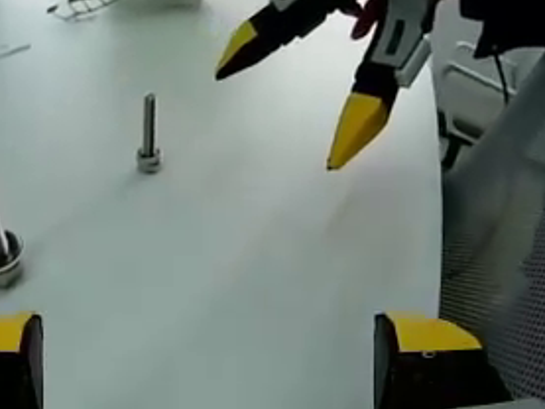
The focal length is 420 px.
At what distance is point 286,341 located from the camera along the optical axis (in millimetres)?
210

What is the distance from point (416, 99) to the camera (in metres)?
0.56

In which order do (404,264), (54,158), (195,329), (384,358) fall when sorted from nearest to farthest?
(384,358)
(195,329)
(404,264)
(54,158)

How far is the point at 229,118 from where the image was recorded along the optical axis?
40.7cm

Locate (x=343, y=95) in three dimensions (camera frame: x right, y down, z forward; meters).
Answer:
(0.094, -0.137, 0.519)

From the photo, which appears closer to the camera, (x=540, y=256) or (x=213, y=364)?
(x=213, y=364)

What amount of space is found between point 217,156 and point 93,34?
417mm

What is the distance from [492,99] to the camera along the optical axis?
126.5 centimetres

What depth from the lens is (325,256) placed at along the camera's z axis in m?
0.27

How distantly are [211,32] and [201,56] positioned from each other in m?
0.15

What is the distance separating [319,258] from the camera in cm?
26.6

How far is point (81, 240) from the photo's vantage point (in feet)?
0.78

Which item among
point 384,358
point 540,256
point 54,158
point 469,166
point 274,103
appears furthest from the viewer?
point 274,103

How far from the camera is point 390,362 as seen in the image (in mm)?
96

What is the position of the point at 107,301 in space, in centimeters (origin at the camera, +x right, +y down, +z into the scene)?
(-8.6, 5.4, 20.6)

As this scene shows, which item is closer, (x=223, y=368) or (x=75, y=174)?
(x=223, y=368)

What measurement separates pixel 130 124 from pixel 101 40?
30.8cm

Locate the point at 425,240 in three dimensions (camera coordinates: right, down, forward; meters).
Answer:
(0.116, 0.030, 0.299)

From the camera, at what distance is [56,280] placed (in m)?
0.21

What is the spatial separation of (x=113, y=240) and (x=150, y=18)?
0.63m

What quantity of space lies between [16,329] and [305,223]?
0.22 m

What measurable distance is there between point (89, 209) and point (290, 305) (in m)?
0.15

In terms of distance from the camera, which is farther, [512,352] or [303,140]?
[303,140]
